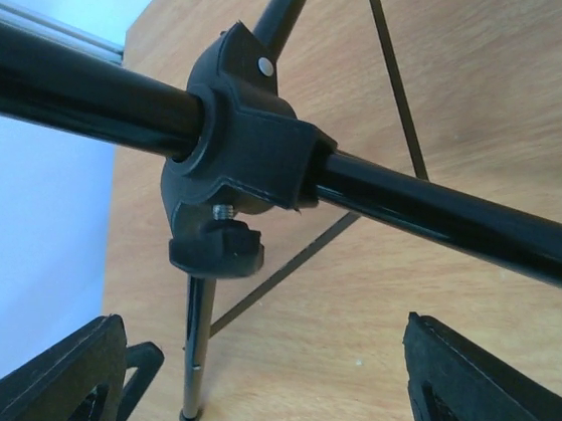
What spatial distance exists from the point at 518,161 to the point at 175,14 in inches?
19.15

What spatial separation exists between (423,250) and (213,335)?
0.22 meters

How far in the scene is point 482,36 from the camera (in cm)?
22.0

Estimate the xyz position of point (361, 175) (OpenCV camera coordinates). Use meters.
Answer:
(0.018, -0.008, 0.092)

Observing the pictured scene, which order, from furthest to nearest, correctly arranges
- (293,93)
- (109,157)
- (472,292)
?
(109,157)
(293,93)
(472,292)

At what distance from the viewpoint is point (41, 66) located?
3.00 inches

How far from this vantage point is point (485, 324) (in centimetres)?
20.2

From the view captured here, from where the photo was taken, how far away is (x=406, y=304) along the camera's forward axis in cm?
23.3

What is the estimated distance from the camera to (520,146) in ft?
0.66

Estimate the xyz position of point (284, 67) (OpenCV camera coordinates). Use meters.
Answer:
(0.002, -0.125, 0.342)

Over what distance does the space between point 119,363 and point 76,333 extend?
0.053ft

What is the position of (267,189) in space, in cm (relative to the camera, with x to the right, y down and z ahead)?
(-0.3, -0.5, 9.3)

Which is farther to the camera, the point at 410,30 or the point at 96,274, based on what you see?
the point at 96,274

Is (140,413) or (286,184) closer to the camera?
(286,184)

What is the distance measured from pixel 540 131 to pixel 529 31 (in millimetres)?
54

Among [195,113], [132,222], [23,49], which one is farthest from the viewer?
[132,222]

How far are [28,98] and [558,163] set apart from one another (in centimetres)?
21.2

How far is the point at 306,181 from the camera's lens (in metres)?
0.09

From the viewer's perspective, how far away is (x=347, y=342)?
0.849ft

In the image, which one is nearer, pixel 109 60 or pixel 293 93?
pixel 293 93

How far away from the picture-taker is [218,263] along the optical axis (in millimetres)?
100

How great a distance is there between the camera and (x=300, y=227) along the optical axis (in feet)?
0.99

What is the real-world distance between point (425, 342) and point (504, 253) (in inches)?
0.95
